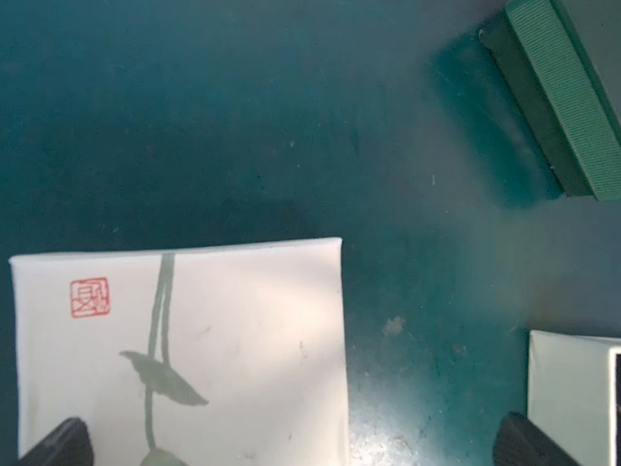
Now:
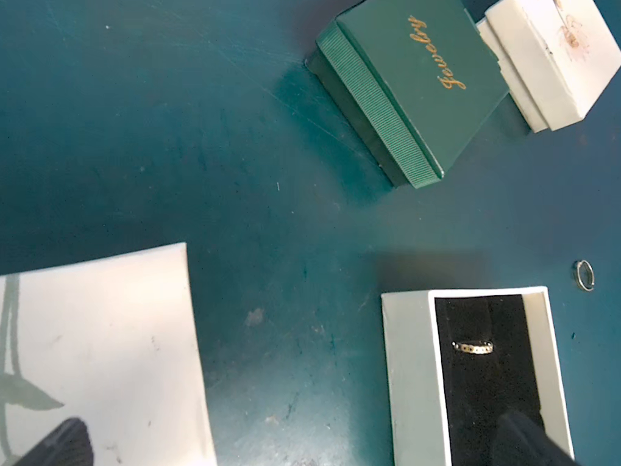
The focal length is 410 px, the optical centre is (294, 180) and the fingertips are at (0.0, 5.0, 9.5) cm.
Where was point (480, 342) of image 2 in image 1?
out of view
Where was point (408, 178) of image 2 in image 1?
[593, 188]
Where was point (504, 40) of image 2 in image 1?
out of view
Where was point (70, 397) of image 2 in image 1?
[214, 396]
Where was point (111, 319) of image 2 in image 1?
[261, 315]
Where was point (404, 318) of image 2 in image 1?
[564, 365]
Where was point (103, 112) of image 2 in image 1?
[258, 76]
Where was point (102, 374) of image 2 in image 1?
[248, 374]
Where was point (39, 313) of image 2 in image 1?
[191, 298]
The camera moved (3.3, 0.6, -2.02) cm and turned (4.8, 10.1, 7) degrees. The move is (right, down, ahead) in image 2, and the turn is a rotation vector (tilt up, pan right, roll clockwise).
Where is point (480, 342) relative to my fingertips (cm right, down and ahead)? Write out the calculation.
Match in image 1: out of view, so can't triangulate
Estimated depth: about 20.1 cm
Right of the camera: about 9.2 cm
Down from the camera: about 7.4 cm
From the fingertips = (right, down, depth) - fingertips = (9.2, 7.4, 20.1) - (0.0, 5.0, 9.5) = (9.2, 2.4, 10.6) cm
Between the fingers? no
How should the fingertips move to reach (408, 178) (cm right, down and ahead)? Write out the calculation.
Match in image 1: (593, 188)
Lens distortion: small
Corrected for the turn = (593, 188) rotated by (-4.8, -10.1, -7) degrees = (495, 191)
Disparity in x = 495 - 408 = 87 px
Pixels from centre = 495 - 294 = 201 px
Depth = (focal length * move right - pixels from centre * move ahead) / disparity = (410 * 3.3 - 201 * (-2.02)) / 87 = (1353 - (-406.02)) / 87 = 1759.02 / 87 = 20.2 cm
Right of the camera = (x - centre x) * depth / focal length = (408 - 294) * 20.2 / 410 = 5.6 cm
Down from the camera = (y - centre y) * depth / focal length = (178 - 180) * 20.2 / 410 = -0.1 cm
From the fingertips = (right, down, depth) - fingertips = (5.6, -0.1, 20.2) - (0.0, 5.0, 9.5) = (5.6, -5.1, 10.7) cm
Between the fingers? no
